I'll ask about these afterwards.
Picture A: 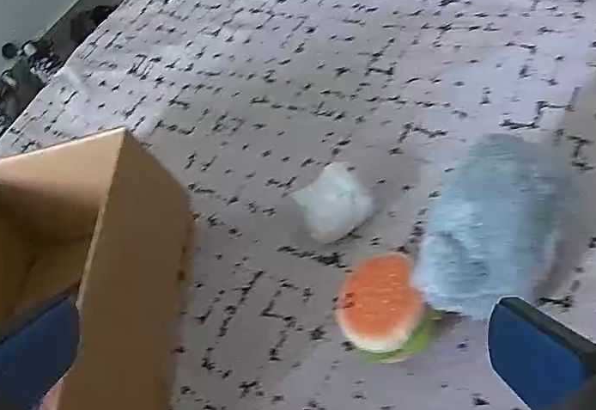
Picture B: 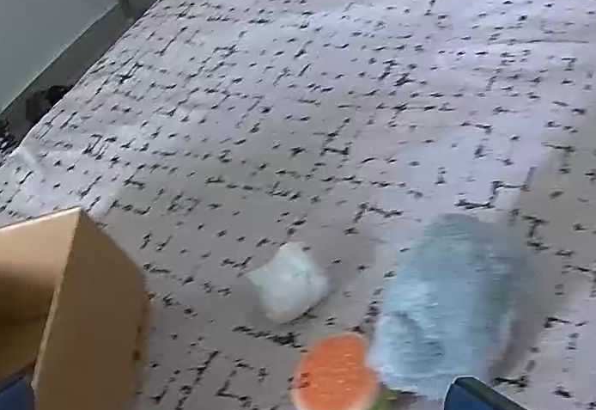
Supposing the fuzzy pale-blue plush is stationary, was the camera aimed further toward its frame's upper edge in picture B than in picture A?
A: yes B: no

A

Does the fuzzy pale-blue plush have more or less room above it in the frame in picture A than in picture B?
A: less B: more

A

